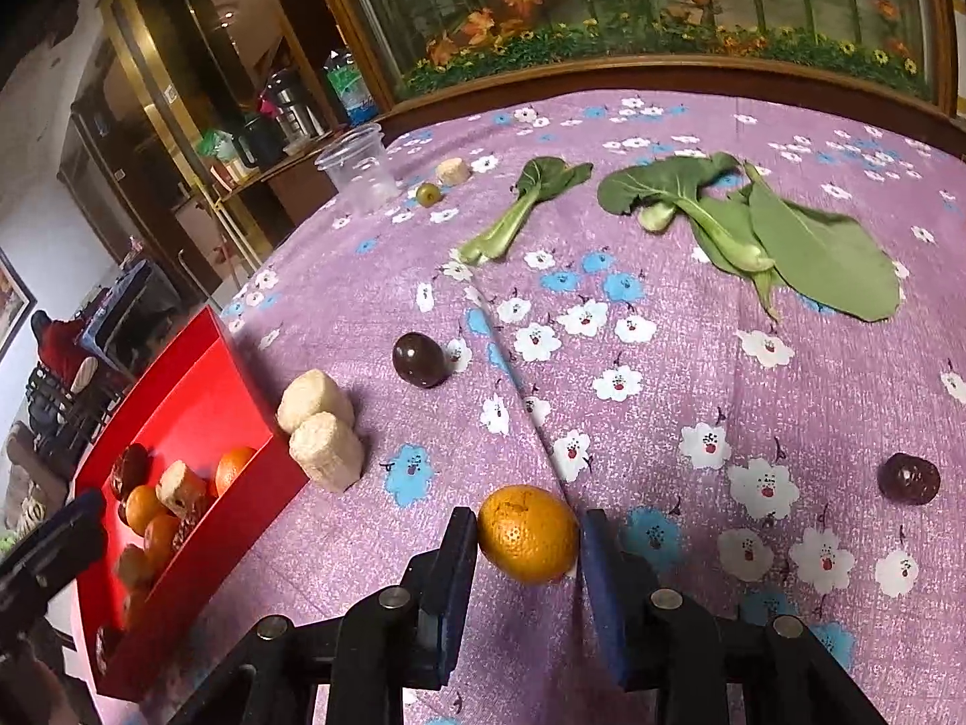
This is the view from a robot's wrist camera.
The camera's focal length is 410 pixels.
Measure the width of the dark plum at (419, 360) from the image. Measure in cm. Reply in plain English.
The dark plum at (419, 360) is roughly 3.1cm across.
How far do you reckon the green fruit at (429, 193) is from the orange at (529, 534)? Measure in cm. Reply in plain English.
Measured in 3D, the distance from the green fruit at (429, 193) to the orange at (529, 534) is 32.2cm.
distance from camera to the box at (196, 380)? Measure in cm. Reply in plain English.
The box at (196, 380) appears at a camera distance of 27.3cm.
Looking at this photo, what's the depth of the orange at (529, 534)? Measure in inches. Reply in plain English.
The distance between the lens and the orange at (529, 534) is 4.5in.
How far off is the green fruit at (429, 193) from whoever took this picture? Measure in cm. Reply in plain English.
Relative to the camera, the green fruit at (429, 193) sits at a depth of 32.3cm.
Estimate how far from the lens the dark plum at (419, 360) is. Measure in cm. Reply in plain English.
In this image, the depth of the dark plum at (419, 360) is roughly 18.8cm.
